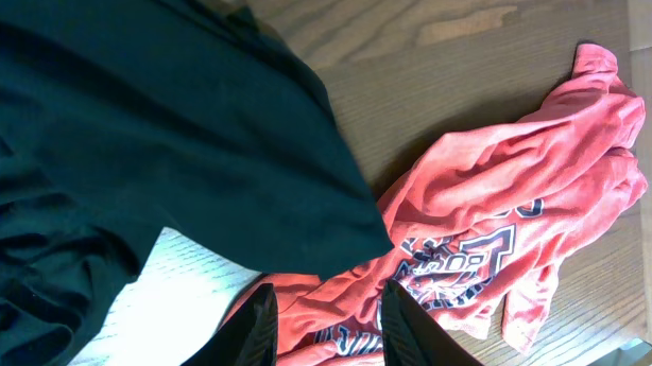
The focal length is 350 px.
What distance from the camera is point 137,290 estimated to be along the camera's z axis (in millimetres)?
284

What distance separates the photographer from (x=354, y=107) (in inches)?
12.42

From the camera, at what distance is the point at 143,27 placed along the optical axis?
0.256 m

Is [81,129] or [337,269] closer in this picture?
[81,129]

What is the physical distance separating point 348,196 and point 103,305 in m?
0.212

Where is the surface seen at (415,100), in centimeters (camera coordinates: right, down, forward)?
(8.7, -8.0, 33.2)

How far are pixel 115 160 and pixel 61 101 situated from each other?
0.053 meters

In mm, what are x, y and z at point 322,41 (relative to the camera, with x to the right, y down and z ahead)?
(-3, -123, 300)

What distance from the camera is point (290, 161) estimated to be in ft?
0.945

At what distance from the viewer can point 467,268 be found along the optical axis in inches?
13.81

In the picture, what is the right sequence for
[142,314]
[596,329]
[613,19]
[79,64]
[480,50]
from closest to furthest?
1. [79,64]
2. [142,314]
3. [480,50]
4. [613,19]
5. [596,329]

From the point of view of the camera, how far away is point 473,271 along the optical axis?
35.2 cm

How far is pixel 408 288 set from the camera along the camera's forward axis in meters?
0.336

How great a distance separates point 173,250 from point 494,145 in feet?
1.027

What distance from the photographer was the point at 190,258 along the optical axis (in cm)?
29.2

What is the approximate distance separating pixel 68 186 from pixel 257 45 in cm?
17.7

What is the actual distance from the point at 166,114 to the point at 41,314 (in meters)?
0.173

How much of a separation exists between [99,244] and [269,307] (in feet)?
0.785

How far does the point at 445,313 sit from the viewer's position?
1.143 feet

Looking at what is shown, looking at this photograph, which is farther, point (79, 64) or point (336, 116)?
point (336, 116)

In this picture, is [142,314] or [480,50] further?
[480,50]

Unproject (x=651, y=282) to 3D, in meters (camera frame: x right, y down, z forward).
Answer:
(0.447, 0.137, 0.468)

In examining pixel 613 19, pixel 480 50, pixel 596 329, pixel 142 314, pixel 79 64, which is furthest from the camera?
pixel 596 329
